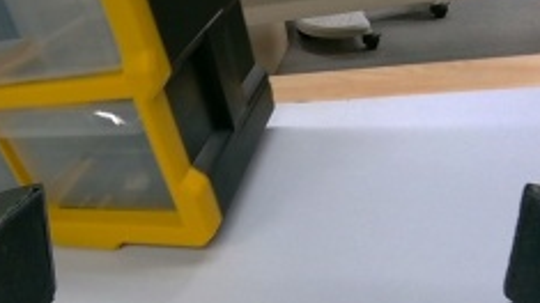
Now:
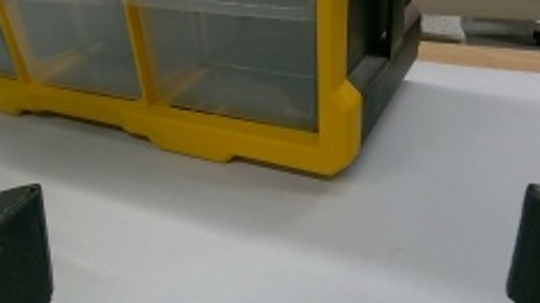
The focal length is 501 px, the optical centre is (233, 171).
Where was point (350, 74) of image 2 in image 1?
[194, 162]
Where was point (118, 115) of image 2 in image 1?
hidden
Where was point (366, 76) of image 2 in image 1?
[211, 158]
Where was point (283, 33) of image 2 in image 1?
[129, 138]
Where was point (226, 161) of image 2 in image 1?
[116, 248]
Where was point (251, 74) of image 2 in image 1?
[116, 172]
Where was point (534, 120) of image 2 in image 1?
[375, 149]
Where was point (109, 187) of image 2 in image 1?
hidden
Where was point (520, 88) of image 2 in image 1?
[365, 117]
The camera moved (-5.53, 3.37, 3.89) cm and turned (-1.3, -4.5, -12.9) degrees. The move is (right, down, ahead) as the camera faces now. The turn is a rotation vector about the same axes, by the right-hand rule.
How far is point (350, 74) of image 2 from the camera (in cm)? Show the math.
In image 1: (194, 162)
Lens distortion: small
Corrected for the turn = (194, 162) rotated by (1.3, 4.5, 12.9) degrees = (237, 147)
Disparity in x = 237 - 350 = -113 px
Pixels from centre = 237 - 233 = 4 px
Depth = (focal length * move right - pixels from centre * move ahead) / disparity = (501 * (-5.53) - 4 * 3.89) / (-113) = (-2770.53 - 15.56) / (-113) = -2786.09 / (-113) = 24.7 cm
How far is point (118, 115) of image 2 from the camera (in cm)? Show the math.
In image 1: hidden, so can't triangulate
Estimated depth ~ 33.0 cm
